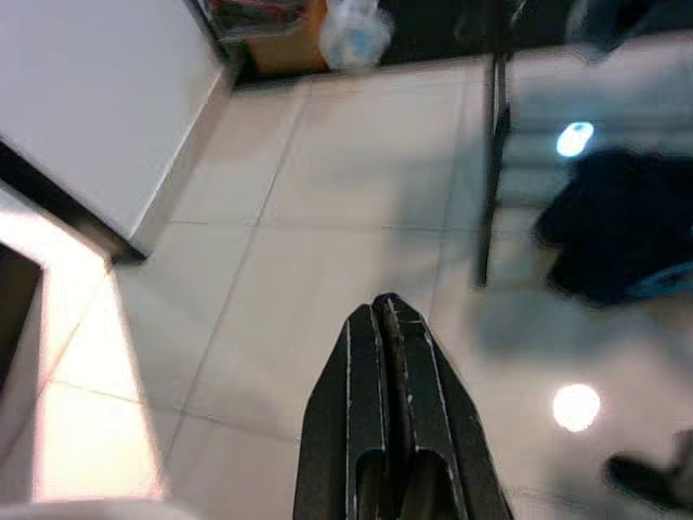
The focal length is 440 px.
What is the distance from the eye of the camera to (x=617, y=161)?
2.860ft

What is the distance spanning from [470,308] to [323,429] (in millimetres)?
848

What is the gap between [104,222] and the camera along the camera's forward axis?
1047mm

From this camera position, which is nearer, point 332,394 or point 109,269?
point 332,394

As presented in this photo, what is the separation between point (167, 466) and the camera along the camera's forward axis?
856mm

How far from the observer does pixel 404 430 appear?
6.9cm

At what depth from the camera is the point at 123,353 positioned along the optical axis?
103.6 cm

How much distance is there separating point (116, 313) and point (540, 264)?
3.395 ft

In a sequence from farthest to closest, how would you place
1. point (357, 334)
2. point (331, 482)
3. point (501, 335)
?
point (501, 335), point (357, 334), point (331, 482)

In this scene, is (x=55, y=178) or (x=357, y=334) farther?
(x=55, y=178)

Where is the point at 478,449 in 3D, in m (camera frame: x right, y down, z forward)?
(0.020, 0.030, 0.068)

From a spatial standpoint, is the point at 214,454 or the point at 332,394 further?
the point at 214,454

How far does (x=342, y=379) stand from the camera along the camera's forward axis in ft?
0.255

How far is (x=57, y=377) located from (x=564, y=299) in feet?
3.793

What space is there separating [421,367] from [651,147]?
3.656ft

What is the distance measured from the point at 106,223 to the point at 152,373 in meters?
0.375

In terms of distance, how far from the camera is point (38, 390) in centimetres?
101.0

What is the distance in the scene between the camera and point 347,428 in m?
0.069

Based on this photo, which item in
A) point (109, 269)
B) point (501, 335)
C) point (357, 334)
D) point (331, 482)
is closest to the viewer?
point (331, 482)

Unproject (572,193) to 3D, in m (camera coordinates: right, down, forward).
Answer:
(0.455, -0.132, 0.885)

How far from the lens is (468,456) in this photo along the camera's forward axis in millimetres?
66

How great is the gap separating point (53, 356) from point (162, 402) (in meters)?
0.337

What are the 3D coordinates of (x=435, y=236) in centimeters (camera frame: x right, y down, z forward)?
(20.0, -5.0, 100.4)
